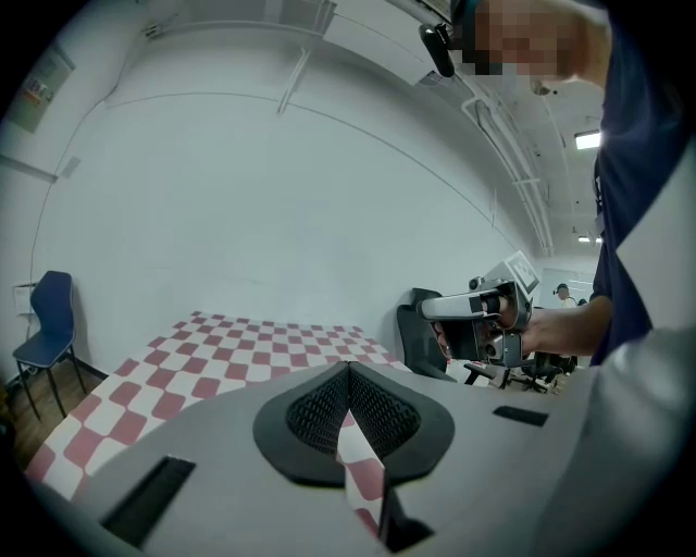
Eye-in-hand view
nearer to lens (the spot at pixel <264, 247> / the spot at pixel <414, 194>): the spot at pixel <264, 247>
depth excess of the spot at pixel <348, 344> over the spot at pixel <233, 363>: 36.0 cm
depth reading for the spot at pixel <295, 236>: 87.3 cm
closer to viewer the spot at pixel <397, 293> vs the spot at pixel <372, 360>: the spot at pixel <372, 360>
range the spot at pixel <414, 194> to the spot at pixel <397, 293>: 78.0 cm
